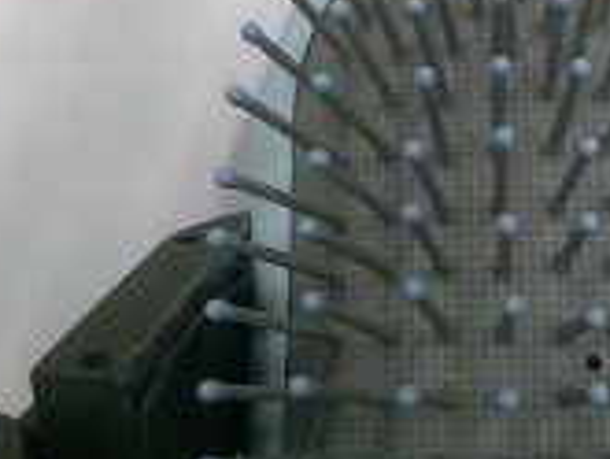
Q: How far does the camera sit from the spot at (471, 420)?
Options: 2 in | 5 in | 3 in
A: 3 in
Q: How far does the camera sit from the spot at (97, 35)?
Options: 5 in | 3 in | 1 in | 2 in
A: 5 in
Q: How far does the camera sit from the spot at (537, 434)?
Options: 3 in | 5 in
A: 3 in
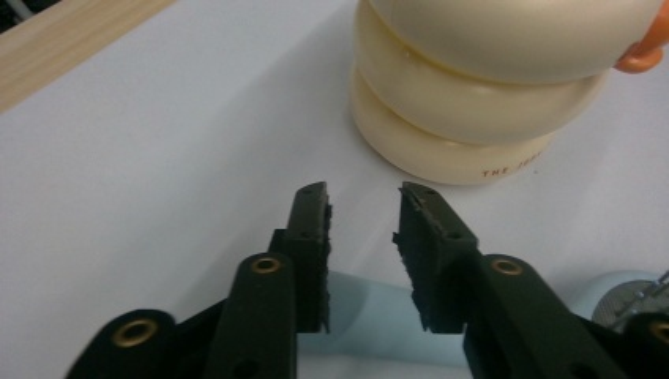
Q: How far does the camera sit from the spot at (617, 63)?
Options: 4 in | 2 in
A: 4 in
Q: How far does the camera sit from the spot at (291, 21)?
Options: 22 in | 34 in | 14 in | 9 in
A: 9 in
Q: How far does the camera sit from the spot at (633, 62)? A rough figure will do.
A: 4 in
